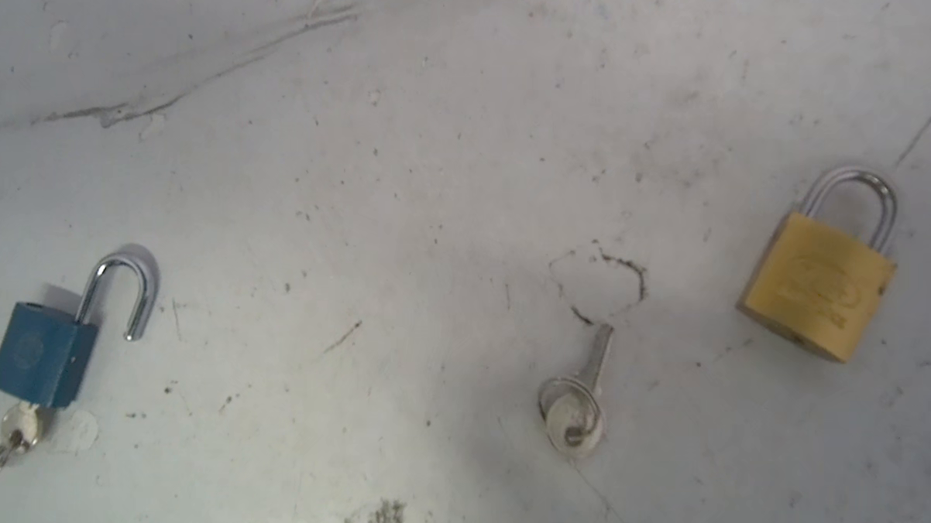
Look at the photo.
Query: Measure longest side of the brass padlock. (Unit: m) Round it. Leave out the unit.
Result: 0.04
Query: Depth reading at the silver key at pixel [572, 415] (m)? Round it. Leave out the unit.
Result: 0.13
